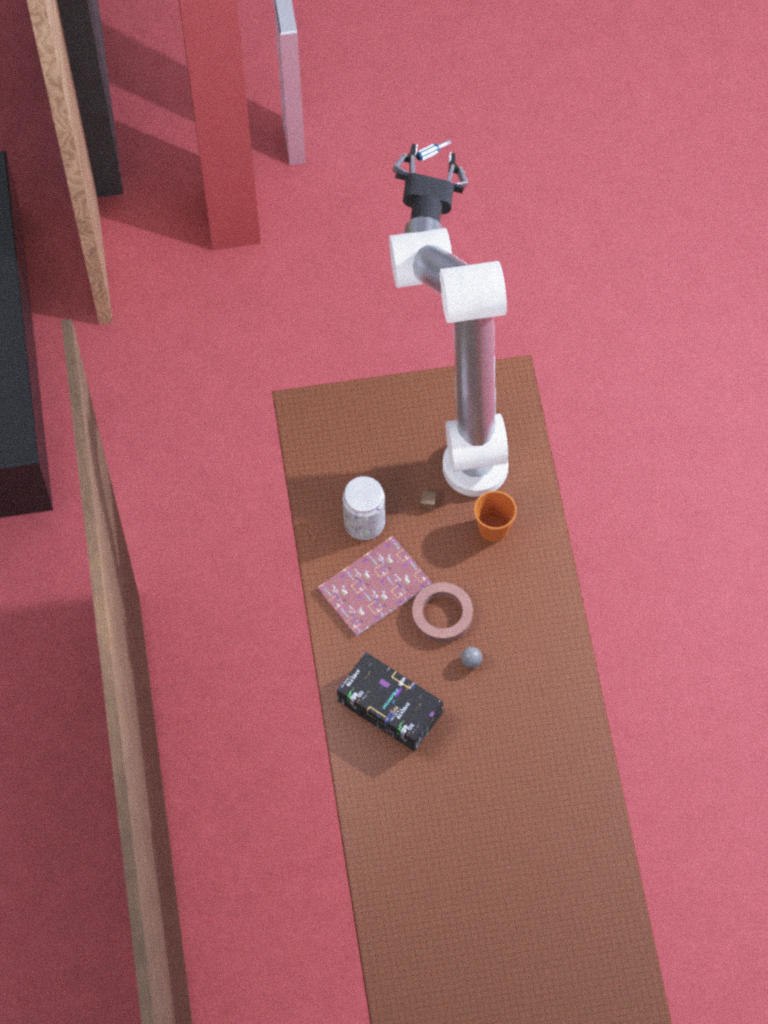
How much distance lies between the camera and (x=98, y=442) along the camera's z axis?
4.79m

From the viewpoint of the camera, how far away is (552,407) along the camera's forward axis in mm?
5834

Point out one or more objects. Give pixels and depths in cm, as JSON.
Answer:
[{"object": "book", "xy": [374, 586], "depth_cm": 462.1}]

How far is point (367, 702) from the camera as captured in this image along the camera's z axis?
446.6cm

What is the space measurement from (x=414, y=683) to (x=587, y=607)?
120.1 centimetres

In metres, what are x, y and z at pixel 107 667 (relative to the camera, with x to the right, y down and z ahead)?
(-0.474, 0.266, 4.177)

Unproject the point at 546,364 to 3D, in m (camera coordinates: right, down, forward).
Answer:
(0.392, -0.356, 5.885)

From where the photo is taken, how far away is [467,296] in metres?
4.28

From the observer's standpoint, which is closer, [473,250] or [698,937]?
[698,937]

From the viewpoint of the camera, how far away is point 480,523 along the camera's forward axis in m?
4.60

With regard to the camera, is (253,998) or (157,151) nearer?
(253,998)

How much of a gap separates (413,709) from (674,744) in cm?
117.5

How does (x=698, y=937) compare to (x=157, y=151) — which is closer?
(x=698, y=937)

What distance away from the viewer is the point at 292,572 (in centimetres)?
565.1

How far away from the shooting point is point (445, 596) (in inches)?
181.91

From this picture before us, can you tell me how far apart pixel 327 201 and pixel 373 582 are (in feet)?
5.68

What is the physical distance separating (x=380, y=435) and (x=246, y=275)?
1342 millimetres

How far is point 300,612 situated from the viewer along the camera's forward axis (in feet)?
18.39
